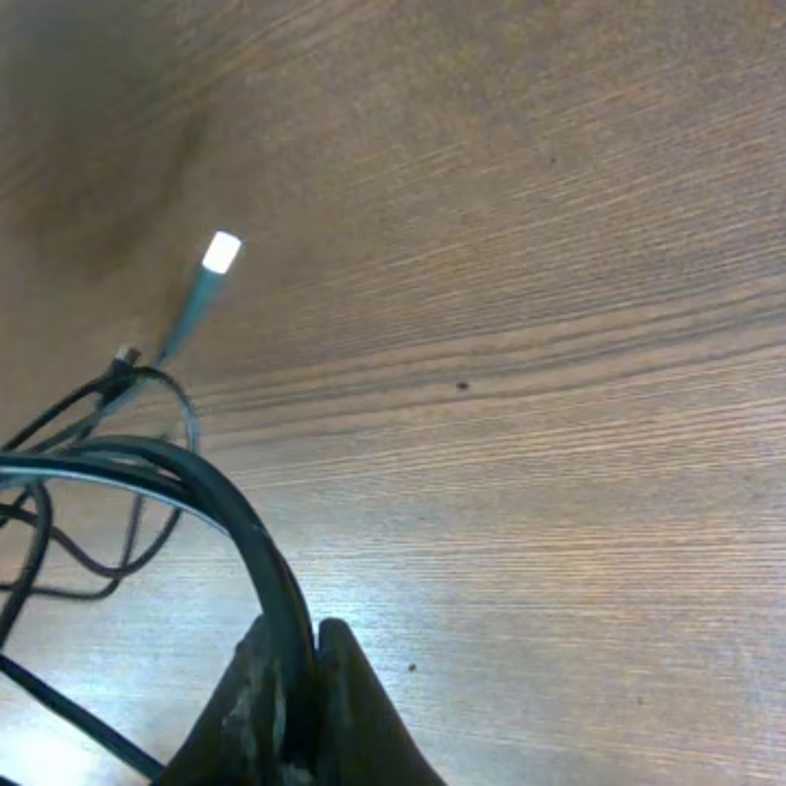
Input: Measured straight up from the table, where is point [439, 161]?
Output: 0.0 centimetres.
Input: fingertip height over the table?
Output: 22.7 centimetres.
